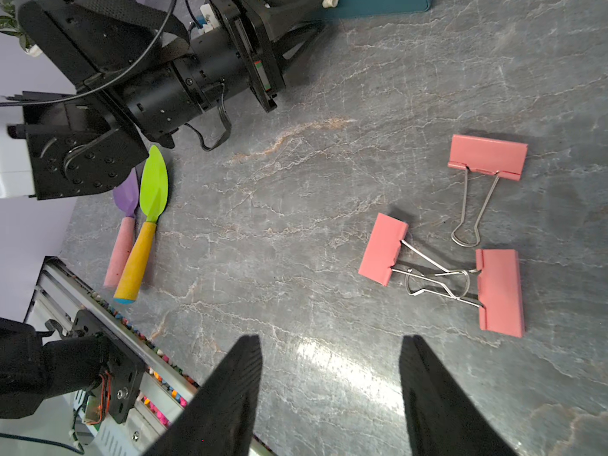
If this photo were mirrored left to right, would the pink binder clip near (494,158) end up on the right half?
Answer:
No
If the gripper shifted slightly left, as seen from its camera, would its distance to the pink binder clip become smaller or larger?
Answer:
Larger
